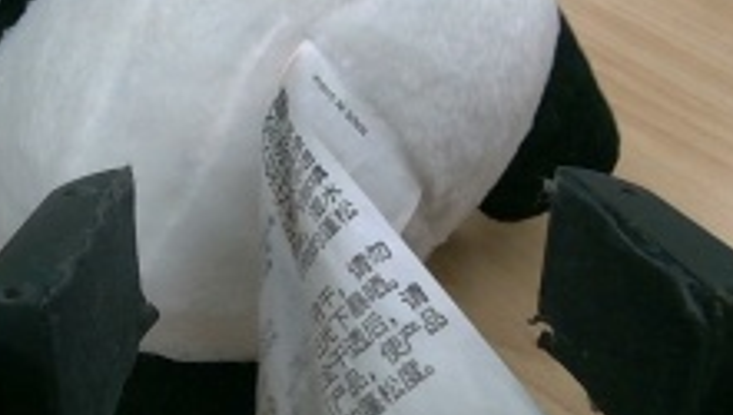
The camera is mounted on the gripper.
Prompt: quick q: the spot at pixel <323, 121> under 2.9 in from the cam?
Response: No

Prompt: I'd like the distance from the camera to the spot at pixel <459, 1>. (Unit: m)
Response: 0.130 m

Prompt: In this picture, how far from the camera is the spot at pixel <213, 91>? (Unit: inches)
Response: 4.7 in

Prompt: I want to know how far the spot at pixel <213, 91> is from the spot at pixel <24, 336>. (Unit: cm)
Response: 6.5 cm

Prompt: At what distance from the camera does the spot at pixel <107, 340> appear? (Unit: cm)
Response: 8.0 cm

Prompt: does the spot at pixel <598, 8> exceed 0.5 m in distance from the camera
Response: No

